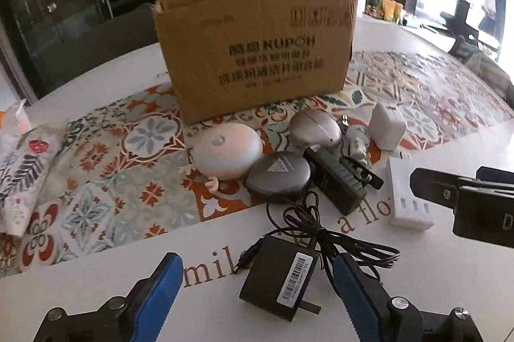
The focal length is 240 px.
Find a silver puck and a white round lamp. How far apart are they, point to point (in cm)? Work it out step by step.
Silver puck: pixel (314, 127), depth ~ 23.5 cm
White round lamp: pixel (228, 154), depth ~ 21.7 cm
Gap across the image ~ 9.3 cm
Depth gap = 23.5 - 21.7 = 1.8 cm
Total distance = sqrt(gap across the image**2 + depth gap**2) = sqrt(9.3**2 + 1.8**2) = 9.5 cm
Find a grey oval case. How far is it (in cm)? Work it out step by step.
Position in the image: (278, 177)
Opposite edges: (247, 175), (310, 177)
Size in pixels = sqrt((310 - 247)**2 + (177 - 175)**2) = 63 px
Physical size ~ 5.6 cm
Distance = focal length * physical size / size in pixels = 240 * 5.6 / 63 = 21.3 cm
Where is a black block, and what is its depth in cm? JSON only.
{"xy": [338, 179], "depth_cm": 19.9}
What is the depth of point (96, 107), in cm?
35.6
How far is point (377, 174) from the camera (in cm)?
23.4
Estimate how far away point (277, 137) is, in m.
0.268
